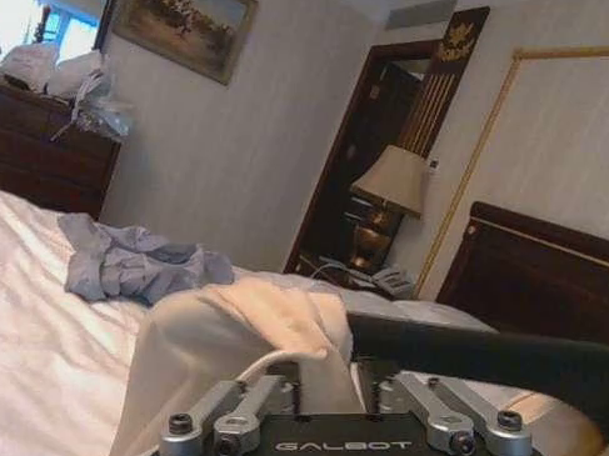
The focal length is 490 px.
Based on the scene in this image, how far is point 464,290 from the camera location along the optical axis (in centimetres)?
240.1

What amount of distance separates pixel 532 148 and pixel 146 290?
198.1 cm

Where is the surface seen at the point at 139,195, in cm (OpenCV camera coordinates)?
(-117.2, -22.8, 351.0)

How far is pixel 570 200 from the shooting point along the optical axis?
6.932ft

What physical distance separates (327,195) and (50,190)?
200.2 cm

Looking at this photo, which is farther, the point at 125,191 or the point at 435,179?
the point at 125,191

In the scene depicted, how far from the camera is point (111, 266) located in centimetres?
108.5

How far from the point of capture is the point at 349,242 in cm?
395.3

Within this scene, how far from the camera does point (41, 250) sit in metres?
1.178

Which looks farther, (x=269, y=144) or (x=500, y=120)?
(x=269, y=144)

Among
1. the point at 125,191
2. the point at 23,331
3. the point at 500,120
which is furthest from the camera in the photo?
the point at 125,191

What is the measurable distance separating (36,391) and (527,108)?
2.472 m

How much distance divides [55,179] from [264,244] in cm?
167.7

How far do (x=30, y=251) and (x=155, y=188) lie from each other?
2458 mm

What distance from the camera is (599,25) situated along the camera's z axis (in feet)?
7.419

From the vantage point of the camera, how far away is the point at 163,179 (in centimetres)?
355.2

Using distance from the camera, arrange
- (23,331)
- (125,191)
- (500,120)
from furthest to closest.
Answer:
(125,191)
(500,120)
(23,331)

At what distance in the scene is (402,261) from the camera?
9.555ft

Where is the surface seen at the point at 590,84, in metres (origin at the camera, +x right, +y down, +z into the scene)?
(1.262, -0.633, 2.205)

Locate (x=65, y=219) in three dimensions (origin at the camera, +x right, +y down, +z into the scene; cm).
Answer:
(-70.2, -2.5, 144.3)

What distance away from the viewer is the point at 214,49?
3475mm

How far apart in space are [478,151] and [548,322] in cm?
104.0

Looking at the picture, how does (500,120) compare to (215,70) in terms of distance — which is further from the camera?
(215,70)
